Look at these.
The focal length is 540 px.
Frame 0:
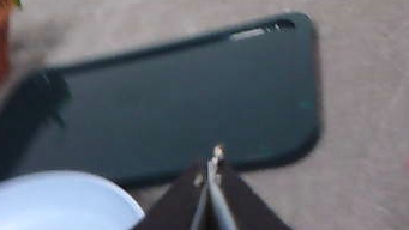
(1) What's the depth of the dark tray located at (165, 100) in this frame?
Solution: Close to 39.6 centimetres.
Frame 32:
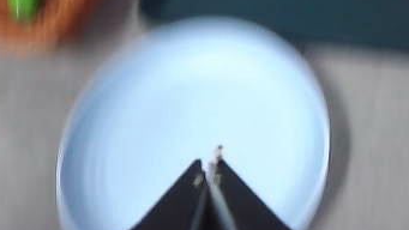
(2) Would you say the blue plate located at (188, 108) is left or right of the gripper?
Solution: For the blue plate located at (188, 108), it's left.
